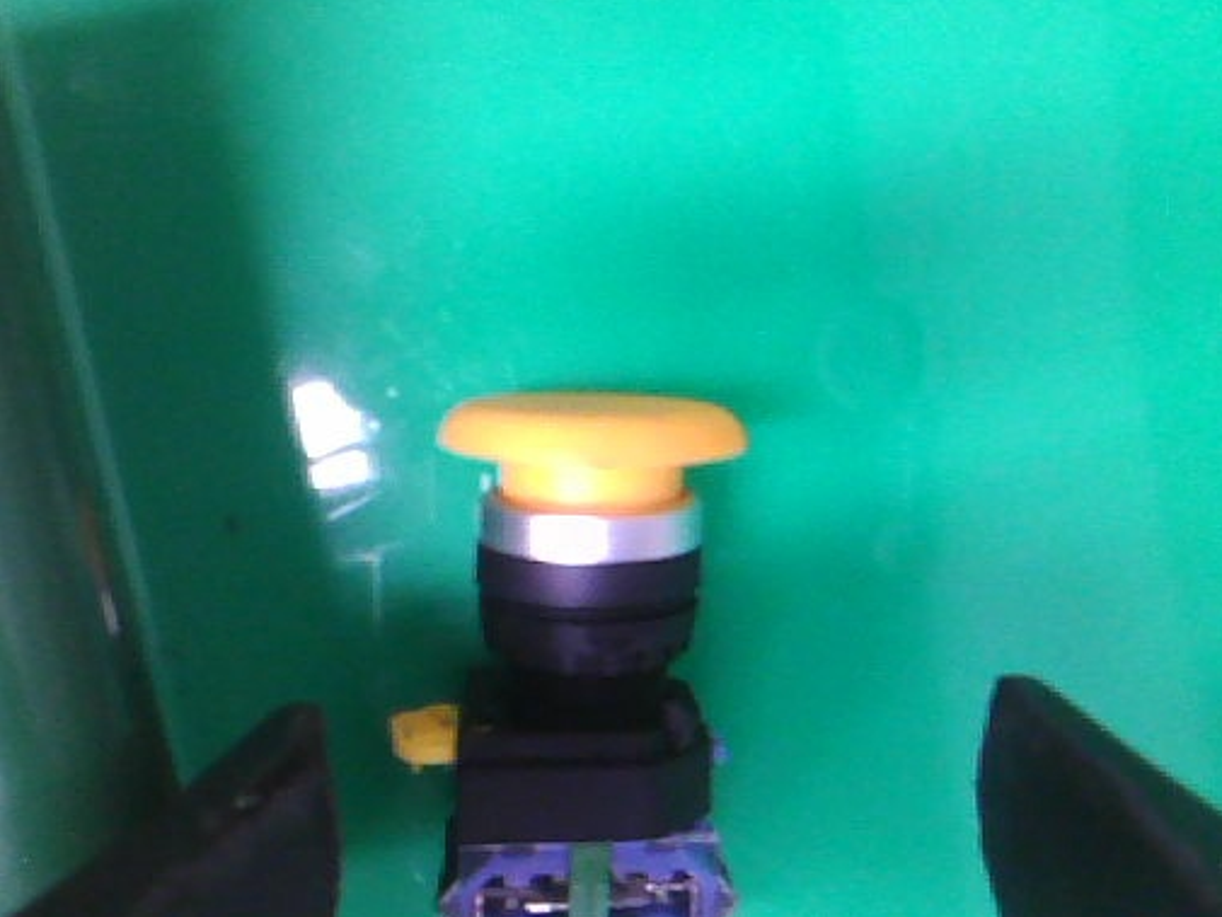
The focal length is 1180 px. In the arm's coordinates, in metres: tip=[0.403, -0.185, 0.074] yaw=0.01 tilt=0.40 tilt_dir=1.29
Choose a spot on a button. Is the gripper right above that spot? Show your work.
Button: pixel (589, 729)
Where the gripper would land: (656, 754)
Gap right in the picture ≈ -0.008 m
Gap up in the picture ≈ 0.002 m
Picture right, in the arm's axes = (cos(yaw), sin(yaw)) = (cos(0.01), sin(0.01)) = (1.000, 0.010)
Picture up, in the arm's axes = (-sin(yaw), cos(yaw)) = (-0.010, 1.000)
Move = gap right * picture right + gap up * picture up = -0.008 * (1.000, 0.010) + 0.002 * (-0.010, 1.000) = (-0.008, 0.002) m
Goal = tip + move = (0.403, -0.185) + (-0.008, 0.002) = (0.395, -0.183) m
Length of the move = sqrt((-0.008)^2 + 0.002^2) = 0.008 m
Lined up (within 0.02 m)? 0.008 < 0.02, so yes
